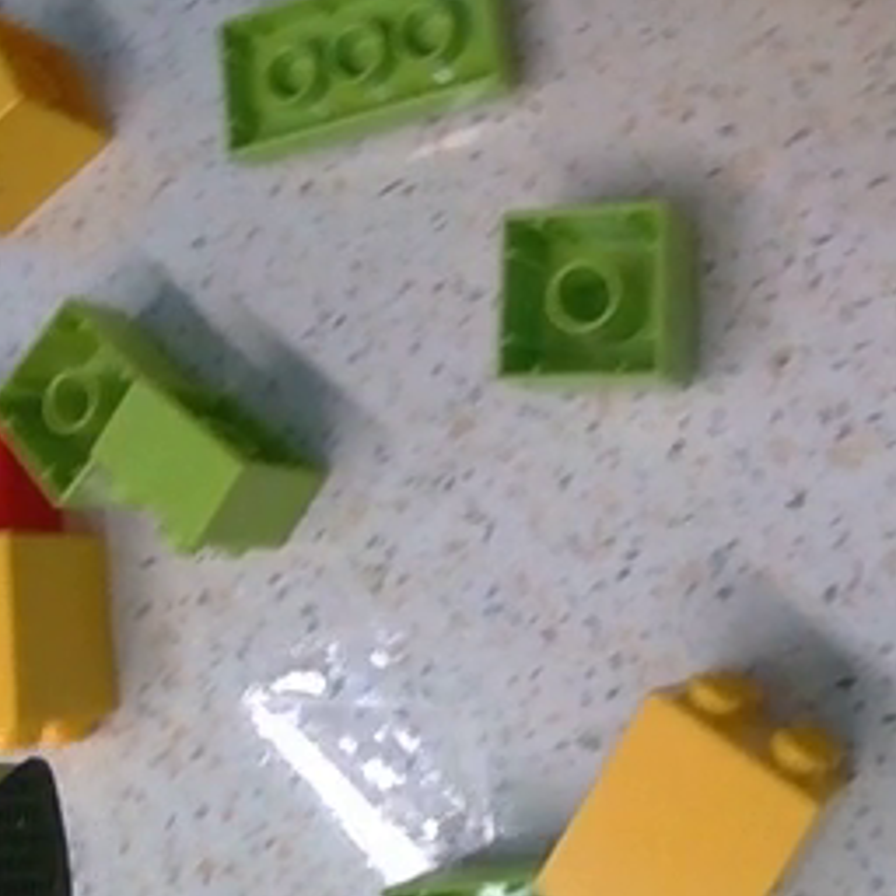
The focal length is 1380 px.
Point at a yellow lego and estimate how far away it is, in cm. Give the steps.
Position in the image: (698, 845)
Endpoints: (601, 771), (782, 884)
Span in the image = sqrt((782 - 601)**2 + (884 - 771)**2) = 213 px
True span ~ 3.2 cm
Distance = focal length * true span / span in the image = 1380 * 3.2 / 213 = 20.7 cm
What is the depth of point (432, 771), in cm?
26.4
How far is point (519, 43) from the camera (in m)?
0.284
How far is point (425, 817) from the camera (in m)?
0.263
